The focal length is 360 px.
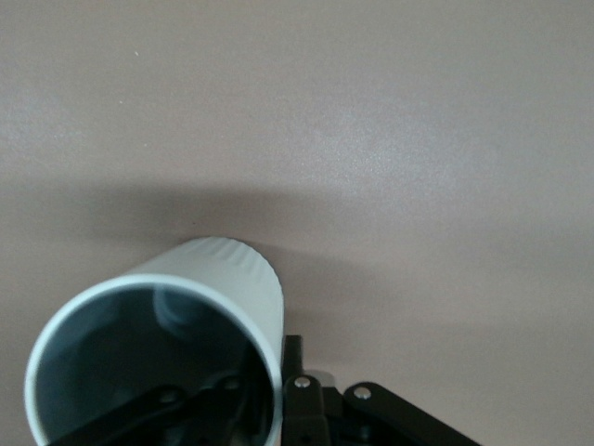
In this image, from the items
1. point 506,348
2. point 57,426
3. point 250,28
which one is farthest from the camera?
point 506,348

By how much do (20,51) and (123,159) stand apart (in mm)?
74

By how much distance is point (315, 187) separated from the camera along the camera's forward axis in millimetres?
196

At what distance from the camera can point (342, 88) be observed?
0.189 meters

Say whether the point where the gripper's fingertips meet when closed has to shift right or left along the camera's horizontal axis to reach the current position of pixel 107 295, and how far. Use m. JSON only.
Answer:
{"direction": "left", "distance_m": 0.072}

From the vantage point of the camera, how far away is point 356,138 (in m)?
0.193

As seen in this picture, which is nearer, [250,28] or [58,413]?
[58,413]

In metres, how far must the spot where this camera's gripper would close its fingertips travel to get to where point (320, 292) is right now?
0.051

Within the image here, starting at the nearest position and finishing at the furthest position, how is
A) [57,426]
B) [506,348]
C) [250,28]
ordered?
[57,426], [250,28], [506,348]

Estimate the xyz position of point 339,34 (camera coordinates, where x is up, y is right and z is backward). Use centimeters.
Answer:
(9.8, 2.1, -18.5)

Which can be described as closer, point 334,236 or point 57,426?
point 57,426

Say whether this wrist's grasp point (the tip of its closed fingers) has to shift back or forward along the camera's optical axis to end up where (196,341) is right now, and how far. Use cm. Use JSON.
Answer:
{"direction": "forward", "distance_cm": 3.7}

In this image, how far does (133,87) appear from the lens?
7.38 inches

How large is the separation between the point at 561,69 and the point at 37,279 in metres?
0.309

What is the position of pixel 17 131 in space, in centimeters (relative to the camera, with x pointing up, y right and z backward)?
(5.0, -15.0, -19.0)

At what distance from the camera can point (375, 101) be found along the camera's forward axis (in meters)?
0.190

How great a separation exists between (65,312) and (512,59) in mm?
238

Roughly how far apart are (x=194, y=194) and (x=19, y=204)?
9.6 cm

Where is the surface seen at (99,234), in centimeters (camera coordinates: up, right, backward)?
(-0.6, -11.1, -19.8)

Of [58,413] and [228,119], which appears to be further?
[228,119]

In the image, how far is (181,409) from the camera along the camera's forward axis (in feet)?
0.352

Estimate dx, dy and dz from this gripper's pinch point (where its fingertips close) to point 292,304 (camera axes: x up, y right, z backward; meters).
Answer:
(0.014, 0.007, -0.041)

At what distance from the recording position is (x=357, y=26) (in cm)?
18.5

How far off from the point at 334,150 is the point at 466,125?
0.072m

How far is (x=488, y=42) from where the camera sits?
0.187m

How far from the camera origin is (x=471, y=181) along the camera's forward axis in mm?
196

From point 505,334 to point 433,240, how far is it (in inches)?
2.86
